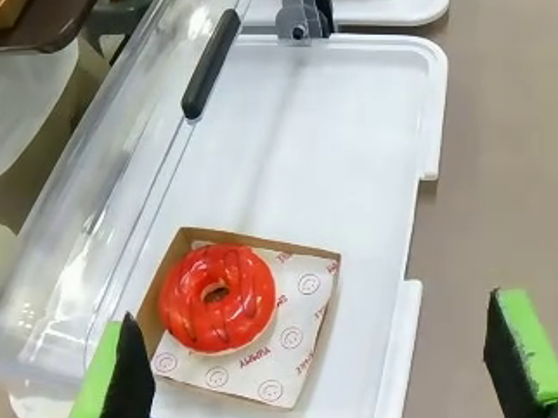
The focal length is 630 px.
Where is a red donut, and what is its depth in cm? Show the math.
Pixel: (217, 302)
Edges: (160, 299), (274, 299)
Span in the image = 274 - 160 = 114 px
Real span ≈ 9.0 cm
Distance from the camera = focal length * real span / span in the image = 630 * 9.0 / 114 = 49.7 cm
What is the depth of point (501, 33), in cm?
64.9
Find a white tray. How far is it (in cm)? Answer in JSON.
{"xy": [324, 132], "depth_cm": 60.1}
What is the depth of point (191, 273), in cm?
48.3
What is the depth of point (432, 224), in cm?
51.4
